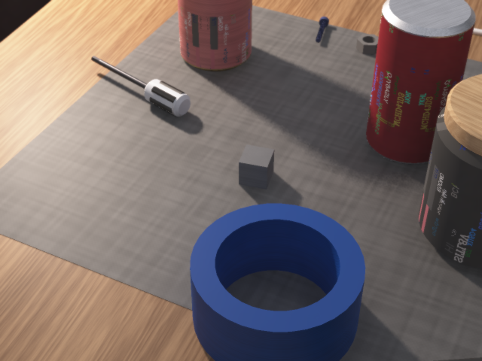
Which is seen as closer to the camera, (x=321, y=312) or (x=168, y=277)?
(x=321, y=312)

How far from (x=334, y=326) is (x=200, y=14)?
335mm

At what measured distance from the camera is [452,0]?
1.938 feet

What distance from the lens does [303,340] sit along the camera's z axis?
0.463 m

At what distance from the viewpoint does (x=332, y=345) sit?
480mm

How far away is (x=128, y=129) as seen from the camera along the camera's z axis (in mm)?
674

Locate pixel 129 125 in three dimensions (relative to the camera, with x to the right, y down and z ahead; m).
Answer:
(-0.092, -0.045, 0.678)

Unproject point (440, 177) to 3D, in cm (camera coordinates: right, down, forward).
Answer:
(13.0, -0.2, 53.2)

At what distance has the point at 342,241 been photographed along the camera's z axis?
0.509m

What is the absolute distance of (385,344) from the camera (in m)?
0.508

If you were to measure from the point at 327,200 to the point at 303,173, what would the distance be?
0.116 feet

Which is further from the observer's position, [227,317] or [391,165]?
[391,165]

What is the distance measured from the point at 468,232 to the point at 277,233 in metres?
0.125

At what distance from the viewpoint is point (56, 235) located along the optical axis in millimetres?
581

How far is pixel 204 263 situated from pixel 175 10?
0.400 m

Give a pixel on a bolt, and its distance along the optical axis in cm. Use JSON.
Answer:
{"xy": [322, 24], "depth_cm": 78.9}

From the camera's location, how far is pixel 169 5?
83.1 cm

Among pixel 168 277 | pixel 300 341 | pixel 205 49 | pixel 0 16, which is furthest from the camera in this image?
pixel 0 16

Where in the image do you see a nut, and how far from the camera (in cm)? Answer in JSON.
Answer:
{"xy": [367, 43], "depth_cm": 75.6}
